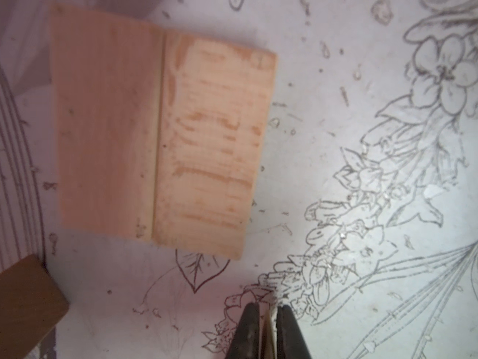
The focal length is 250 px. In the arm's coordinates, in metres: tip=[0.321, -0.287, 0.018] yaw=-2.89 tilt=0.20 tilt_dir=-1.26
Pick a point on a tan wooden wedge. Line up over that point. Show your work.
Tan wooden wedge: at (0, 328)
Where the gripper would land: (270, 303)
Offset right in the picture ≈ -0.089 m
Offset up in the picture ≈ 0.007 m, after correcting for the viewing angle (in raw pixels, the point is below the landing spot)
Picture right, in the arm's axes = (cos(yaw), sin(yaw)) = (cos(-2.89), sin(-2.89)) = (-0.969, -0.249)
Picture up, in the arm's axes = (-sin(yaw), cos(yaw)) = (0.249, -0.969)
Move = offset right · picture right + offset up · picture up = -0.089 · (-0.969, -0.249) + 0.007 · (0.249, -0.969) = (0.088, 0.015) m
Goal = tip + move = (0.321, -0.287) + (0.088, 0.015) = (0.409, -0.272) m
Length of the move = √(0.088² + 0.015²) = 0.089 m
Already lined up (within 0.02 m)? 0.089 ≥ 0.02, so no
